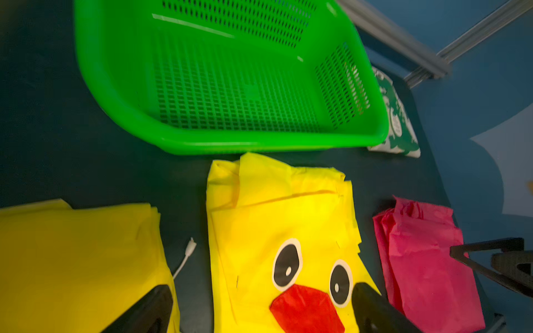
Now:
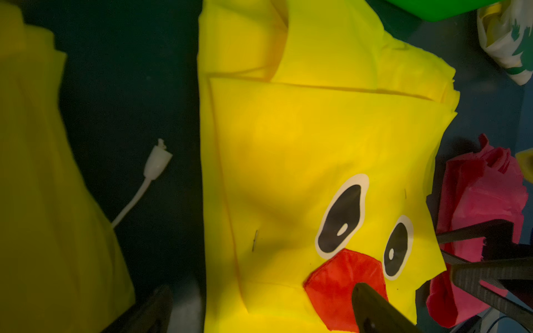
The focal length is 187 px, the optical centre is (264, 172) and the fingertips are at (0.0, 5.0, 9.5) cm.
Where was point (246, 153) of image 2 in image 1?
[228, 239]
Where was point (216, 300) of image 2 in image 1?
[219, 317]
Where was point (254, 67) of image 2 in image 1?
[229, 201]
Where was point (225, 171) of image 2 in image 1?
[220, 247]
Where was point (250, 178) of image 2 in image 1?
[232, 248]
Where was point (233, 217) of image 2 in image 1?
[225, 270]
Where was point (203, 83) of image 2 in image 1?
[208, 214]
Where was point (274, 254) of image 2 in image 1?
[248, 289]
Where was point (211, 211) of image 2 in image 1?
[214, 268]
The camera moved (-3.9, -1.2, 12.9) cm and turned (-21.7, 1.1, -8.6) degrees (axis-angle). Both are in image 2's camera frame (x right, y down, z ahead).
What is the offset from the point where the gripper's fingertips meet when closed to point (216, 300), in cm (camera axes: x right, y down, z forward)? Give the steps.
Same point in image 1: (219, 317)
Lens distortion: small
Corrected for the turn = (219, 317) rotated by (21.7, -1.1, 8.6) degrees = (210, 220)
Disparity in y = 220 - 300 = -80 px
Pixels from centre = 220 - 172 = 48 px
Depth = (focal length · move down - pixels from centre · move ahead) / disparity = (187 · (-1.2) - 48 · 12.9) / (-80) = (-224.4 - 619.2) / (-80) = -843.6 / (-80) = 10.5 cm
Right of the camera ≈ -2.7 cm
Down from the camera ≈ 6.7 cm
From the fingertips = (right, down, depth) - fingertips = (-2.7, 6.7, 10.5) - (0.0, 5.0, 9.5) = (-2.7, 1.7, 1.0) cm
If I closed now, would that point be between the fingertips? no
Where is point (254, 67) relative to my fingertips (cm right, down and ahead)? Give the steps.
Same point in image 1: (229, 201)
Lens distortion: small, but non-square pixels can throw off triangulation
Depth by eye ≈ 8.9 cm
Right of the camera ≈ -0.5 cm
Down from the camera ≈ -4.7 cm
From the fingertips = (right, down, depth) - fingertips = (-0.5, -4.7, 8.9) - (0.0, 5.0, 9.5) = (-0.5, -9.7, -0.6) cm
If I closed now, would that point be between the fingertips? no
